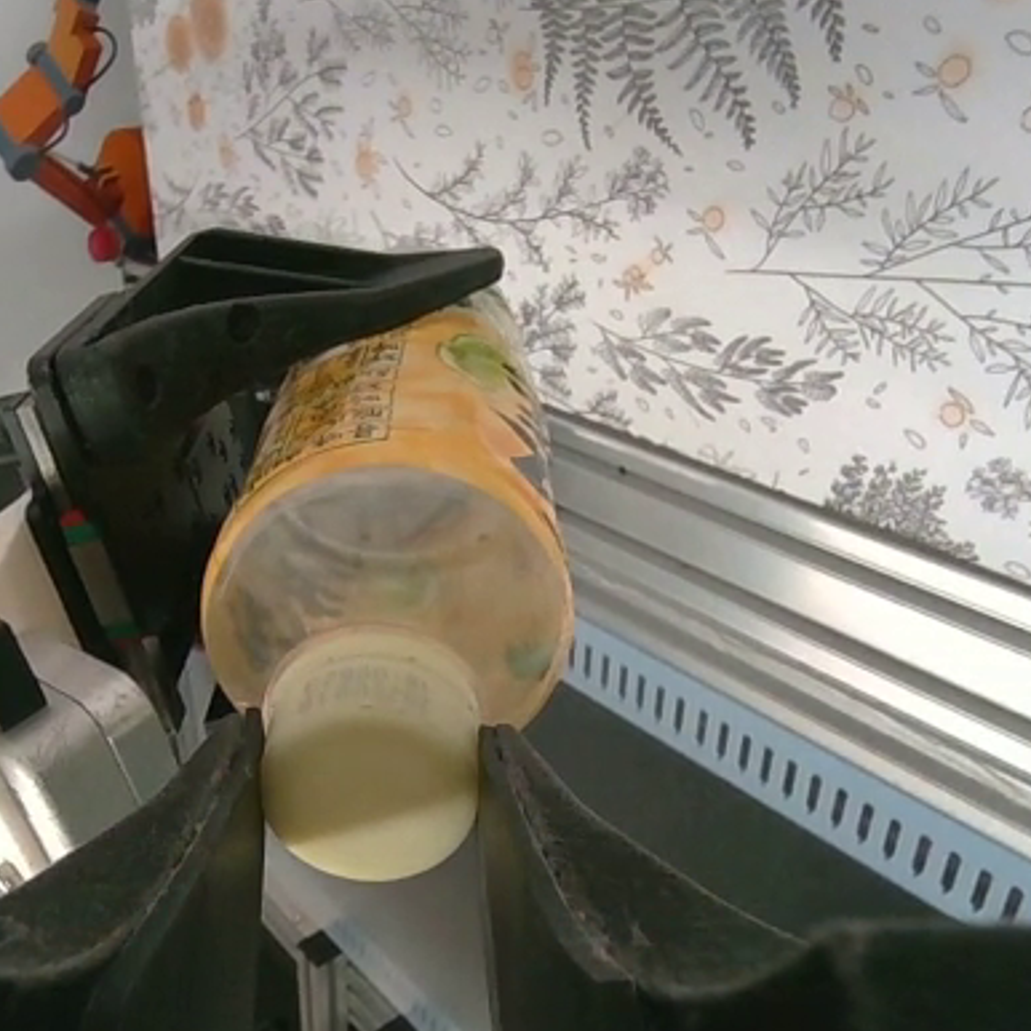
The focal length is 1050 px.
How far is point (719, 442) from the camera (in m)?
0.40
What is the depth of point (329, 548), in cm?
16.7
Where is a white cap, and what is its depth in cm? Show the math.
Position in the image: (372, 714)
Edges: (366, 880), (374, 629)
Span in pixels = sqrt((374 - 366)**2 + (880 - 629)**2) = 251 px
Actual span ~ 3.5 cm
Distance from the camera = focal length * actual span / span in pixels = 1050 * 3.5 / 251 = 14.6 cm
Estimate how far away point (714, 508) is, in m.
0.41
